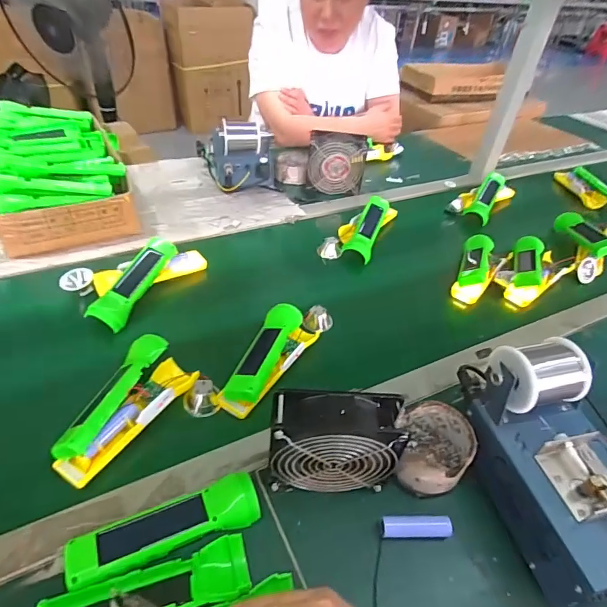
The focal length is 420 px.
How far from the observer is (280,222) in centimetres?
81.3

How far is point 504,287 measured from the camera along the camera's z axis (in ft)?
2.24

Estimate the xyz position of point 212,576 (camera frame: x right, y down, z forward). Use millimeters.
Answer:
(-78, 233, 357)

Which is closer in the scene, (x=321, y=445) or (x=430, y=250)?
(x=321, y=445)

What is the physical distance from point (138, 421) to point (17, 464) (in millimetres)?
342

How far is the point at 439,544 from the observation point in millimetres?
399

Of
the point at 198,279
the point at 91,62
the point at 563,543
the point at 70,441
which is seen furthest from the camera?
the point at 91,62

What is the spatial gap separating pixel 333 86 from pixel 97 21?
2.564 ft

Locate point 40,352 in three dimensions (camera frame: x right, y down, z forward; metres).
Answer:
(-0.437, 0.082, 0.693)

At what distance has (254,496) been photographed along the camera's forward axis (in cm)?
39.4

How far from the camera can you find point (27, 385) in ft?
2.19

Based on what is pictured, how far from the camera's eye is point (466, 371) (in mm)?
498

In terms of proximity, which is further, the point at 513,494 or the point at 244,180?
the point at 244,180

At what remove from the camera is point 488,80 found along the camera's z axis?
1.39 meters

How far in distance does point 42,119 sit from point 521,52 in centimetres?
98.3

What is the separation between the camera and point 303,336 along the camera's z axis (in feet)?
1.83

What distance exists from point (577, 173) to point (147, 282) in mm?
1031

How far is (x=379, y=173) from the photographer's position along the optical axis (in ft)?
3.54

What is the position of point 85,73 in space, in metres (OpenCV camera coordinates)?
(-0.716, -0.756, 1.375)

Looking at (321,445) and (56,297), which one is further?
(56,297)

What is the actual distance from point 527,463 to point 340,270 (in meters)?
0.60

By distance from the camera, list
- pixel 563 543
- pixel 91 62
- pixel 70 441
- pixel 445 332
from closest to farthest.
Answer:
1. pixel 563 543
2. pixel 70 441
3. pixel 445 332
4. pixel 91 62

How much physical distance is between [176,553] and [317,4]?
1151mm
